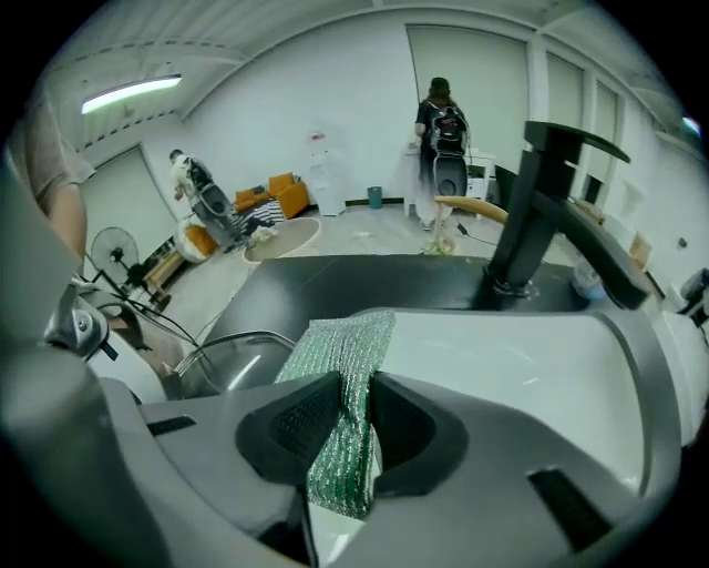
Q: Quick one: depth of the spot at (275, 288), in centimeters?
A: Roughly 23.5 centimeters.
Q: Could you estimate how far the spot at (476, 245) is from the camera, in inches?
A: Roughly 57.6 inches.
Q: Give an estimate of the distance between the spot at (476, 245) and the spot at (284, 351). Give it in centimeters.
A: Roughly 192.2 centimeters.
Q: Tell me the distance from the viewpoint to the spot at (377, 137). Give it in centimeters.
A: Roughly 172.3 centimeters.
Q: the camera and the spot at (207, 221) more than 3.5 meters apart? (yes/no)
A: No.
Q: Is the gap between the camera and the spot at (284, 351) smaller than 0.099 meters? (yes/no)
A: No.
